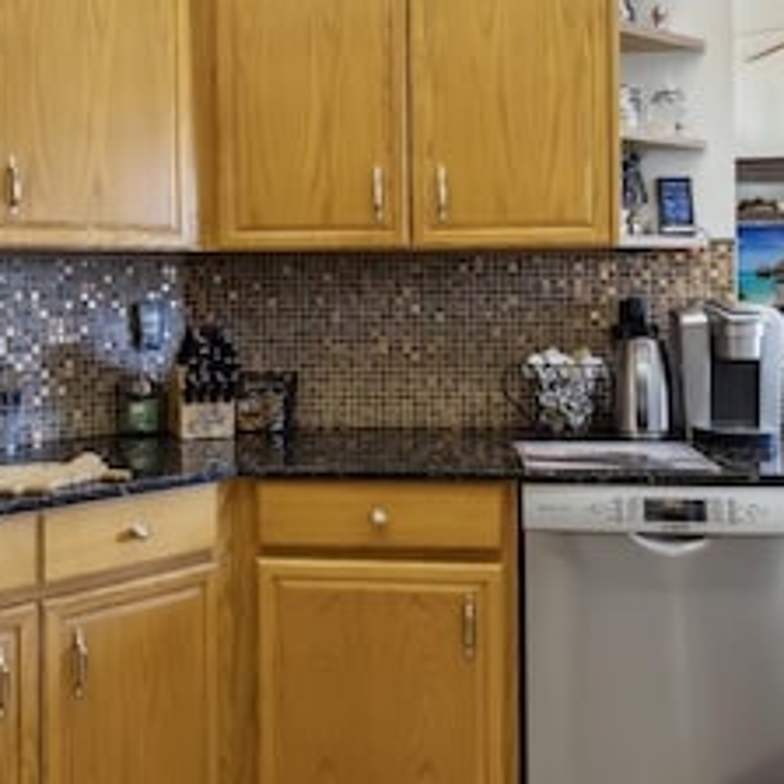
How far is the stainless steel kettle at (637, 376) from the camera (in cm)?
268.4
